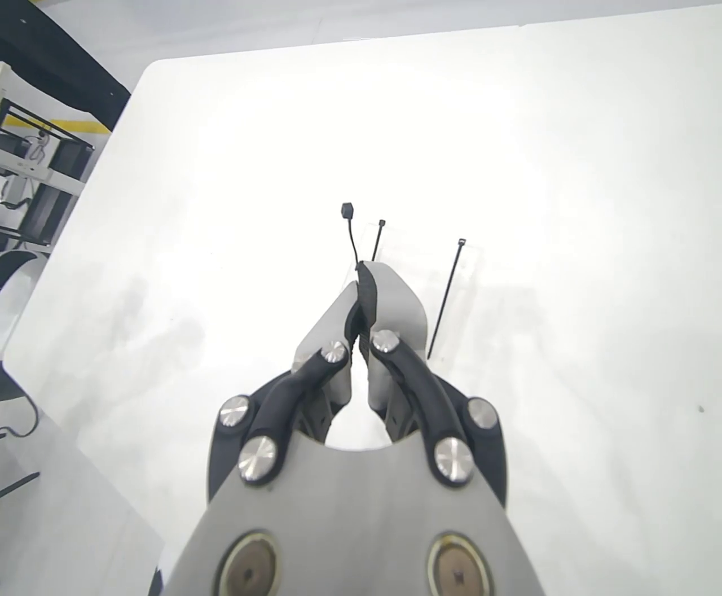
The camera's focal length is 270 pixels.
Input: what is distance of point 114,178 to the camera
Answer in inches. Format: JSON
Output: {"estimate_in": 16.2}
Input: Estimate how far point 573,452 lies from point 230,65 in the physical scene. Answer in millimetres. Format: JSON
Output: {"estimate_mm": 587}
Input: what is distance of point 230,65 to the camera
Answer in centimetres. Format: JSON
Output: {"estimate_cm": 37.1}
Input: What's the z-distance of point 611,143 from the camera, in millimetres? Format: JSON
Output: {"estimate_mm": 192}
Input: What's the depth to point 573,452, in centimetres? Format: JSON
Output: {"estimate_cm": 16.6}
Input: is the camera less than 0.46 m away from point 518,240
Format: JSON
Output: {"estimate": true}
